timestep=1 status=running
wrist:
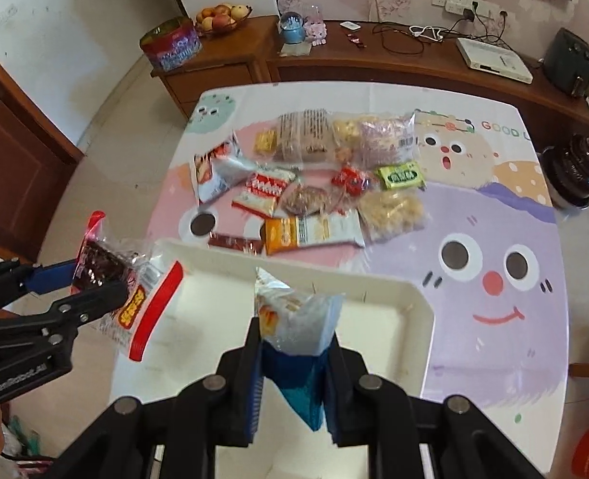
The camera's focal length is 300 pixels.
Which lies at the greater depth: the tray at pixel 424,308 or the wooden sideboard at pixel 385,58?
The wooden sideboard.
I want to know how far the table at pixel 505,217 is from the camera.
Approximately 34.9 cm.
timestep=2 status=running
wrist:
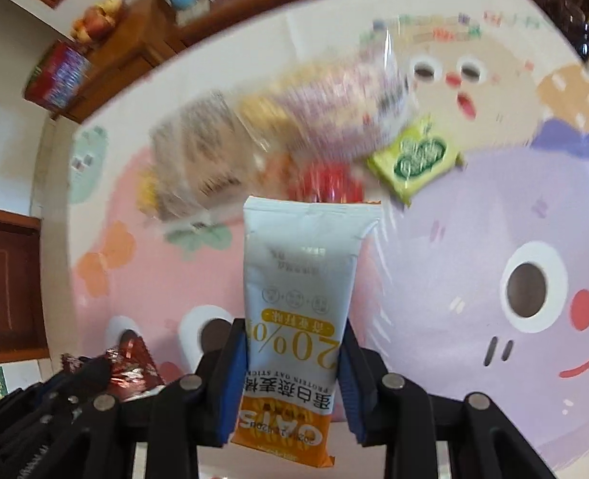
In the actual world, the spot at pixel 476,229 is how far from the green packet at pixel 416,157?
Approximately 6.8 cm.
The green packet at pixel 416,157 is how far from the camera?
Approximately 18.6 cm.
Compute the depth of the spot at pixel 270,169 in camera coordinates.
Approximately 20.4 cm.
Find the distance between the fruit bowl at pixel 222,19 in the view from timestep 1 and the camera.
Approximately 95.4 cm.
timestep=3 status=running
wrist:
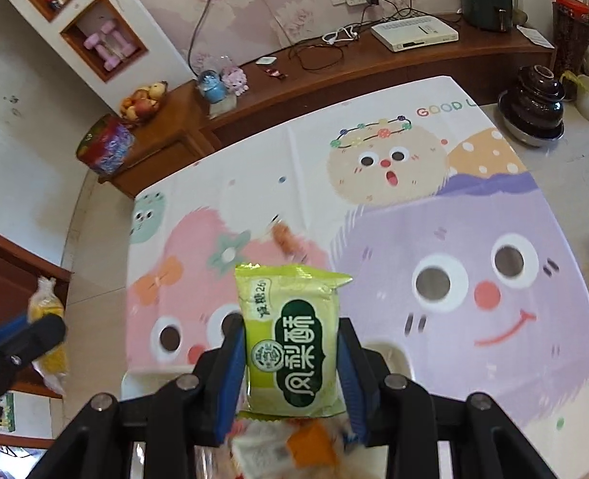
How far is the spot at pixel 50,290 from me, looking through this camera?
Approximately 12.9 cm.
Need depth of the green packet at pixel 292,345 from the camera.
Approximately 10.8 cm.
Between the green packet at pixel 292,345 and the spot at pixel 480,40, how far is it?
Approximately 143.3 cm.
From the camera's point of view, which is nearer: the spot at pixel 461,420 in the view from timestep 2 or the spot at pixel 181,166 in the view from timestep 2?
The spot at pixel 461,420 in the view from timestep 2.
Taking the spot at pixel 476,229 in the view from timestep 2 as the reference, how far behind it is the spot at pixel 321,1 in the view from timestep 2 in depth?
Approximately 6.6 cm.
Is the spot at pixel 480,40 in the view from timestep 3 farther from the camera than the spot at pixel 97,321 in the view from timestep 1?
Yes.
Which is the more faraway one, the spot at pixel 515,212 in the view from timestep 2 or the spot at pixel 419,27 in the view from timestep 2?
The spot at pixel 419,27 in the view from timestep 2.
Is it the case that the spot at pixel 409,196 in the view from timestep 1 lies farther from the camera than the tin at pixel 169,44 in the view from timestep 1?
No.
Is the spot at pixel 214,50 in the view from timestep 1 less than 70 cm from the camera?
No.
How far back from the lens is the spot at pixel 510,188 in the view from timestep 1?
Approximately 36.5 cm.
